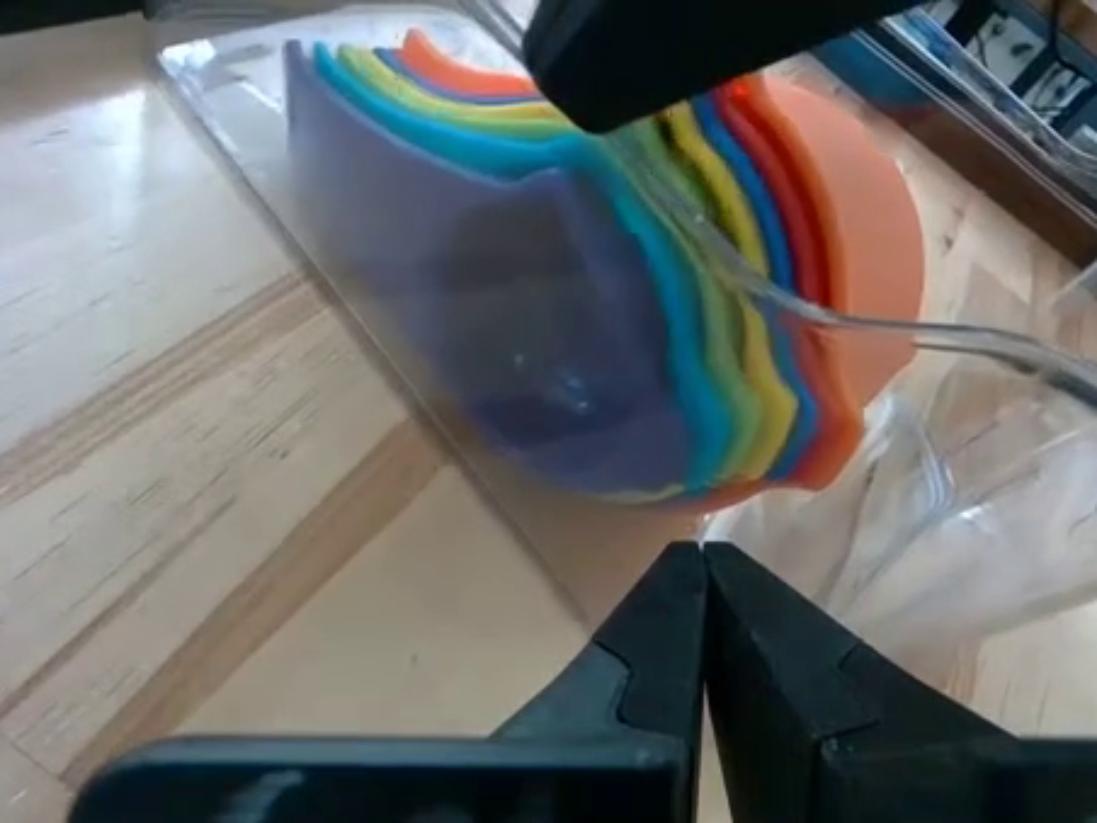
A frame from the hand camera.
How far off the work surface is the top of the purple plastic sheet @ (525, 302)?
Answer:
~0.055 m
